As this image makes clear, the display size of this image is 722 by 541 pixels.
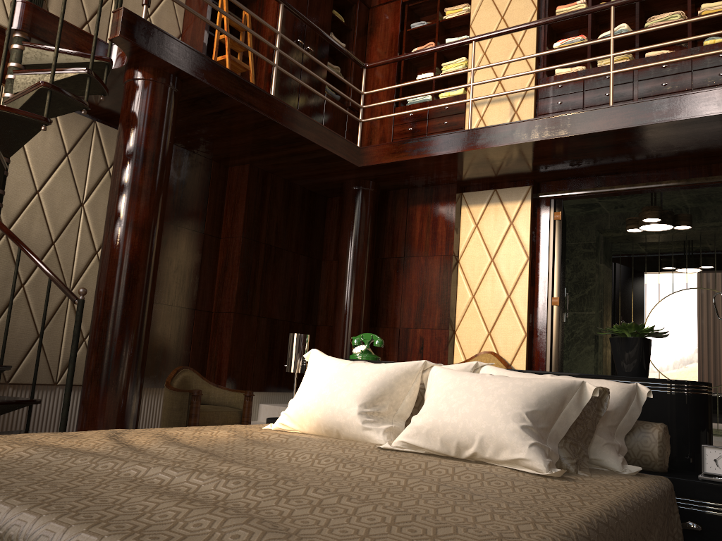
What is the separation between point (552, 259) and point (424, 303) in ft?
3.53

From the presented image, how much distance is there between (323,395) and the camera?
206cm

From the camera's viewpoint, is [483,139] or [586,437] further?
[483,139]

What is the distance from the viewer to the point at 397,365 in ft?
6.74

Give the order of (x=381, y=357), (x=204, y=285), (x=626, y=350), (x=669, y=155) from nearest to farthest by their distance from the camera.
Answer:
(x=626, y=350) → (x=669, y=155) → (x=204, y=285) → (x=381, y=357)

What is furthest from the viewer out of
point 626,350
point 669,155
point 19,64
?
point 669,155

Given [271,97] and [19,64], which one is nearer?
[19,64]

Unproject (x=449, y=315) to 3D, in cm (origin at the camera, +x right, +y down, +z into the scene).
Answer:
(71, 37, 502)

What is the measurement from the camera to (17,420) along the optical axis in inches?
148

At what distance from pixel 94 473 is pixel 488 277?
4094 millimetres

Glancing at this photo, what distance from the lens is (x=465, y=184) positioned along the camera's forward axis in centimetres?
523

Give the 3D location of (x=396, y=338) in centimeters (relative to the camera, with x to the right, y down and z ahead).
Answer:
(30, 57, 526)

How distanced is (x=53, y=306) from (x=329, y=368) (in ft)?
8.46

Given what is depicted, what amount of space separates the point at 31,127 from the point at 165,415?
6.19ft

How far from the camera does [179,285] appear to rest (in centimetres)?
476

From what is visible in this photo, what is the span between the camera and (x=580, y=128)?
4015 mm

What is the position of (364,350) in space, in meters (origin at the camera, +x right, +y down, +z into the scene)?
(0.01, 0.38, 2.95)

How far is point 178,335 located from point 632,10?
14.4 feet

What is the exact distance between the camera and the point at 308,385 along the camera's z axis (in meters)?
2.12

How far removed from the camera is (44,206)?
3.92 m

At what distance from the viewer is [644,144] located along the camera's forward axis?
408cm

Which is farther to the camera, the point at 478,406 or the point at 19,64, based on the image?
the point at 19,64

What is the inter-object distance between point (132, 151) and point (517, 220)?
2918 mm
